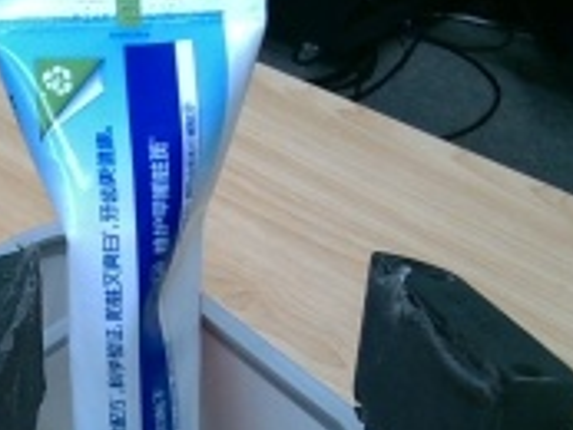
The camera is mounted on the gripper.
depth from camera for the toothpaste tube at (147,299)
14.8cm
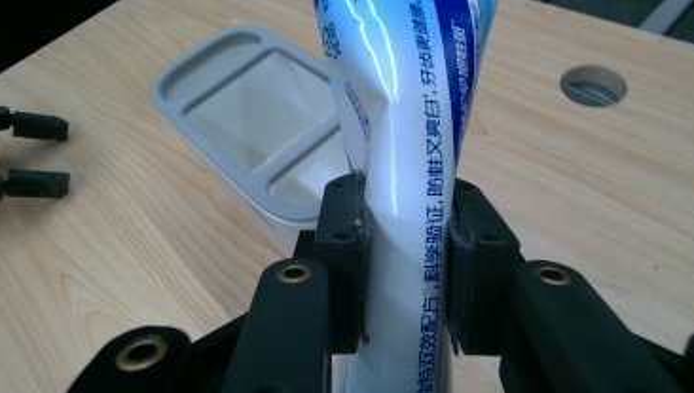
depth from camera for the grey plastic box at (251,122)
21.2cm
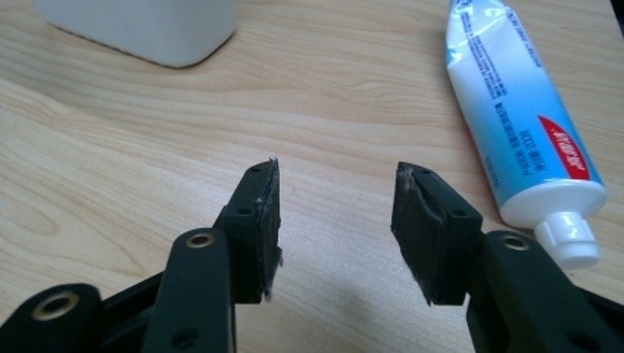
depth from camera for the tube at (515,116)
15.0cm
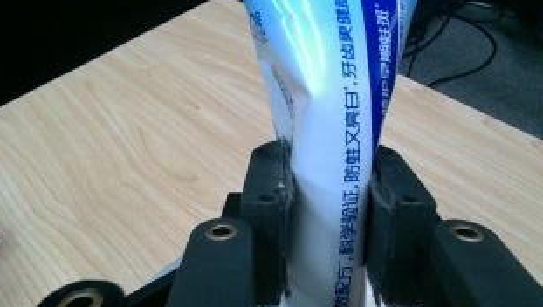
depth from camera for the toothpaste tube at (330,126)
8.1cm
